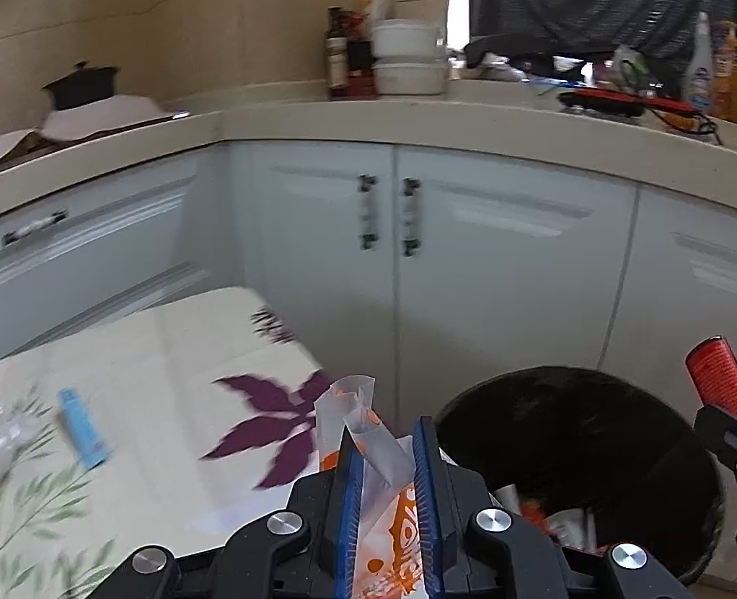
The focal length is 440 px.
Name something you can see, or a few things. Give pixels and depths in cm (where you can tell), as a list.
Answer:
- bottle (723,372): 13.9 cm
- black trash bin (697,478): 29.1 cm
- pot (82,85): 74.0 cm
- blue tube (82,426): 25.9 cm
- floral cloth (21,527)

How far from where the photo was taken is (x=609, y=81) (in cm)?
80.6

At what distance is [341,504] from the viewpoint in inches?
3.15

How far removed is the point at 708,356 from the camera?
0.148 metres

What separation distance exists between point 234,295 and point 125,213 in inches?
16.09

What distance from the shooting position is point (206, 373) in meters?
0.331

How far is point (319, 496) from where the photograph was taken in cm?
8.5

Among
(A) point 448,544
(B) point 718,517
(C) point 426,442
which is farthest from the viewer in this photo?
(B) point 718,517

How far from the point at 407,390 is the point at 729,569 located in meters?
0.707

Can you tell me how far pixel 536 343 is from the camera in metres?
0.605

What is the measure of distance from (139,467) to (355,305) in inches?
22.64

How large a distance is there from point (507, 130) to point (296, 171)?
1.280ft

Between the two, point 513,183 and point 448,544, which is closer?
point 448,544

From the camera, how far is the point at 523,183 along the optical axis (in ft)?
1.717

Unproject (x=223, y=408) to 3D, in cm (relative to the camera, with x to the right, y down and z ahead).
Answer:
(-10.3, 7.5, 29.4)

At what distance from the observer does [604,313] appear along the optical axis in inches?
20.60

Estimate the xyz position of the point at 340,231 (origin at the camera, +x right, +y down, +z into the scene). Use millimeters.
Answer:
(-48, -116, 744)

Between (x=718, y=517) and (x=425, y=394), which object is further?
(x=425, y=394)
